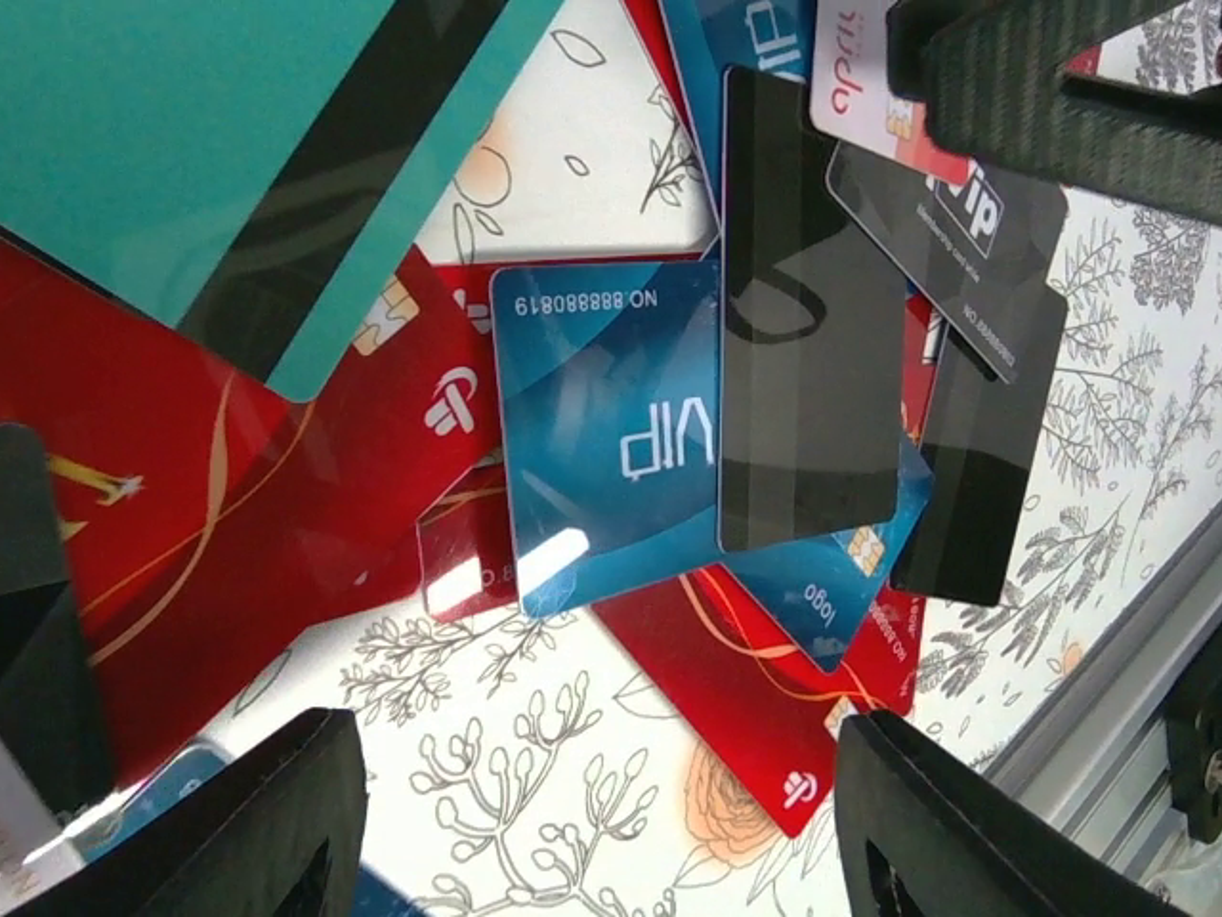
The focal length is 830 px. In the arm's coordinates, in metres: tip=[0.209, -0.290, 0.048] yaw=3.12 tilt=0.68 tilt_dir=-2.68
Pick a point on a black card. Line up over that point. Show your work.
Black card: at (812, 335)
Spot straight below the gripper: (445, 646)
Error right in the image ≈ 0.077 m
Error up in the image ≈ 0.048 m
Image right, in the arm's axes = (cos(yaw), sin(yaw)) = (cos(3.12), sin(3.12)) = (-1.000, 0.022)
Image up, in the arm's axes = (-sin(yaw), cos(yaw)) = (-0.022, -1.000)
Move = error right · image right + error up · image up = 0.077 · (-1.000, 0.022) + 0.048 · (-0.022, -1.000) = (-0.078, -0.046) m
New position = tip + move = (0.209, -0.290) + (-0.078, -0.046) = (0.131, -0.336) m
Length of the move = √((-0.078)² + (-0.046)²) = 0.091 m
Already lined up (within 0.02 m)? 0.091 ≥ 0.02, so no
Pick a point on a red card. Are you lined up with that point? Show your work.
Red card: at (243, 497)
Spot straight below the gripper: (445, 646)
Error right in the image ≈ -0.029 m
Error up in the image ≈ 0.027 m
Image right, in the arm's axes = (cos(yaw), sin(yaw)) = (cos(3.12), sin(3.12)) = (-1.000, 0.022)
Image up, in the arm's axes = (-sin(yaw), cos(yaw)) = (-0.022, -1.000)
Move = error right · image right + error up · image up = -0.029 · (-1.000, 0.022) + 0.027 · (-0.022, -1.000) = (0.028, -0.028) m
New position = tip + move = (0.209, -0.290) + (0.028, -0.028) = (0.237, -0.318) m
Length of the move = √(0.028² + (-0.028)²) = 0.040 m
Lined up (within 0.02 m)? 0.040 ≥ 0.02, so no
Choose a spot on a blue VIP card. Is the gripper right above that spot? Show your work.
Blue VIP card: at (604, 325)
Spot straight below the gripper: (445, 646)
Error right in the image ≈ 0.027 m
Error up in the image ≈ 0.050 m
Image right, in the arm's axes = (cos(yaw), sin(yaw)) = (cos(3.12), sin(3.12)) = (-1.000, 0.022)
Image up, in the arm's axes = (-sin(yaw), cos(yaw)) = (-0.022, -1.000)
Move = error right · image right + error up · image up = 0.027 · (-1.000, 0.022) + 0.050 · (-0.022, -1.000) = (-0.028, -0.049) m
New position = tip + move = (0.209, -0.290) + (-0.028, -0.049) = (0.181, -0.339) m
Length of the move = √((-0.028)² + (-0.049)²) = 0.056 m
Lined up (within 0.02 m)? 0.056 ≥ 0.02, so no
